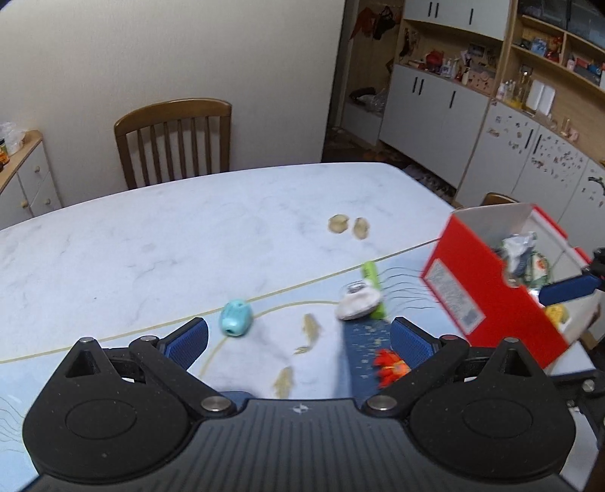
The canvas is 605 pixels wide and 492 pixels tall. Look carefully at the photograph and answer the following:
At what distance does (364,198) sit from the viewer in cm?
50.1

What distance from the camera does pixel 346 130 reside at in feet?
9.44

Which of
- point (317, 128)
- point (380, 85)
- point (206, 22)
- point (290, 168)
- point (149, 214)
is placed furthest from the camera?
point (380, 85)

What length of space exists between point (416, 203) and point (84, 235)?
59.4cm

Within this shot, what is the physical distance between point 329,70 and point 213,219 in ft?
3.56

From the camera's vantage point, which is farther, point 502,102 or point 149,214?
point 502,102

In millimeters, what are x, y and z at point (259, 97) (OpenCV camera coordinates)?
(-167, -652, 1060)

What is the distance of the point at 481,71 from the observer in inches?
59.69

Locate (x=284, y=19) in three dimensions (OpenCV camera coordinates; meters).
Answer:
(-0.059, -0.940, 0.855)

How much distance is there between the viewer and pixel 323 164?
584mm

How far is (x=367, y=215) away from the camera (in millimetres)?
460

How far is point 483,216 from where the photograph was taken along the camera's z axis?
33.1 centimetres

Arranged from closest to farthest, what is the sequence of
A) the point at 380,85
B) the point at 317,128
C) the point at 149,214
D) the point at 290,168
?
1. the point at 149,214
2. the point at 290,168
3. the point at 317,128
4. the point at 380,85

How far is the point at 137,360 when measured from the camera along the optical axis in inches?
3.08

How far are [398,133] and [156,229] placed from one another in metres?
2.43

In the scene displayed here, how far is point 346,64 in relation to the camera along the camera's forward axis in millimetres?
2484

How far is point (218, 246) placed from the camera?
14.40 inches

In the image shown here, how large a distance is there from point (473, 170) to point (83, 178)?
2.34 metres

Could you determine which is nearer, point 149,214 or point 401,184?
point 149,214

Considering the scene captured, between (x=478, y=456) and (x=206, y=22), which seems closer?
(x=478, y=456)

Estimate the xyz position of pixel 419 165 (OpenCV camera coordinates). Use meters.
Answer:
(1.087, -0.794, 2.325)

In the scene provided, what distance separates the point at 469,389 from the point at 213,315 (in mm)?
268

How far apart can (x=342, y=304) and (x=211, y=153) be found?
95.7 centimetres
